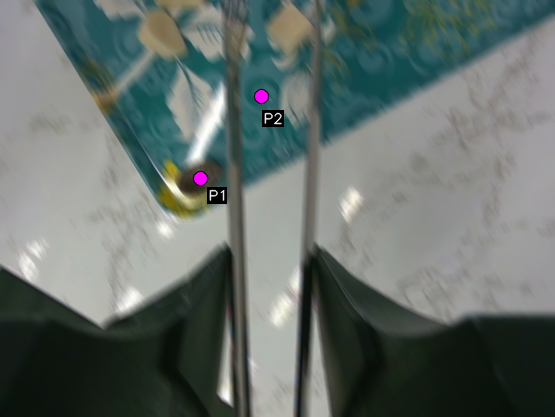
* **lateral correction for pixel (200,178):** Left.
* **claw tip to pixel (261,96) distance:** 6 inches.
